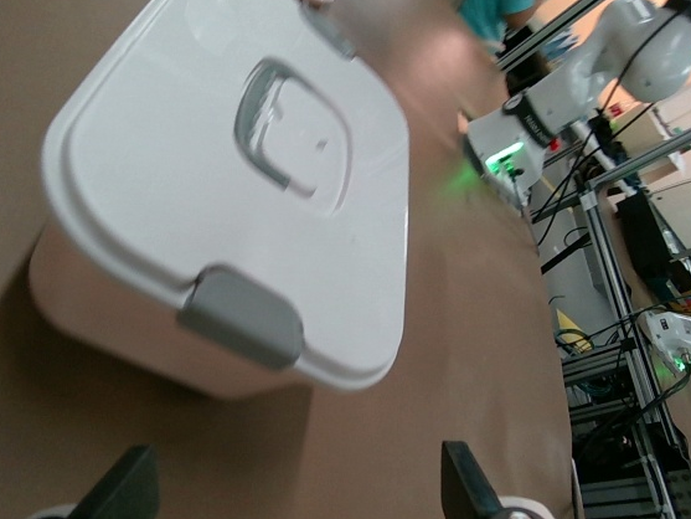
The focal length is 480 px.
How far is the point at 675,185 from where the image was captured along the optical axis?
1897 mm

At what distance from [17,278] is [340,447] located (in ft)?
0.983

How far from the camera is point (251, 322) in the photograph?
0.774ft

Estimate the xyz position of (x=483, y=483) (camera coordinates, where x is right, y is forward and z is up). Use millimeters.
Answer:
(35, 121, -57)

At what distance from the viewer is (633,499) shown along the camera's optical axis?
1.385 meters

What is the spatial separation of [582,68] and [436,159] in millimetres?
333

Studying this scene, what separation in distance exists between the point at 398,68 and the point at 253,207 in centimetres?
79.9

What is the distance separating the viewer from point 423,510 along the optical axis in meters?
0.485

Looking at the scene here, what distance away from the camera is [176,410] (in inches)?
13.77

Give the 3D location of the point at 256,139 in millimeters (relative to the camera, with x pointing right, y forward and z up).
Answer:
(-56, 303, 75)

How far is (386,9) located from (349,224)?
926mm

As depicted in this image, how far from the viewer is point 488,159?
103.2 centimetres

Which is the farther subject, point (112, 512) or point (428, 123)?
point (428, 123)

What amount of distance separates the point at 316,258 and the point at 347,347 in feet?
0.184

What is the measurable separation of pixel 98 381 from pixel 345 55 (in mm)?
342

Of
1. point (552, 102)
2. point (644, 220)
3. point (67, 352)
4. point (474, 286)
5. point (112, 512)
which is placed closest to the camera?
point (112, 512)

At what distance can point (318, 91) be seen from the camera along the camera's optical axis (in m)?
0.384

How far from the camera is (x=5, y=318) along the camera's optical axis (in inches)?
11.69

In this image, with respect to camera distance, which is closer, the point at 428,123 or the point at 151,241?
the point at 151,241

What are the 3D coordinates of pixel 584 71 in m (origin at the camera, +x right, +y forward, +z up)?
(0.455, 0.926, 0.357)

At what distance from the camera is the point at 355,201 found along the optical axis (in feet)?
1.150

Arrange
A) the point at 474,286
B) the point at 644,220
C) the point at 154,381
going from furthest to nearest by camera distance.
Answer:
the point at 644,220 → the point at 474,286 → the point at 154,381

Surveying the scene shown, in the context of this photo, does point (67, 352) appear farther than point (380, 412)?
No
